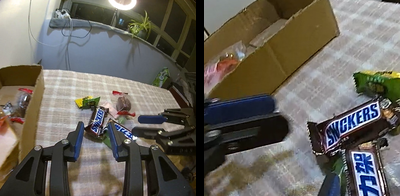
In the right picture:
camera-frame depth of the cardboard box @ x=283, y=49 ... 10.3 inches.
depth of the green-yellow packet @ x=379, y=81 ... 7.6 inches.
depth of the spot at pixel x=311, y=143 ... 7.5 inches.
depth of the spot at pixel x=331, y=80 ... 9.9 inches.
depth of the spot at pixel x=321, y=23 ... 11.1 inches.
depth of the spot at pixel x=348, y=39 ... 11.5 inches.
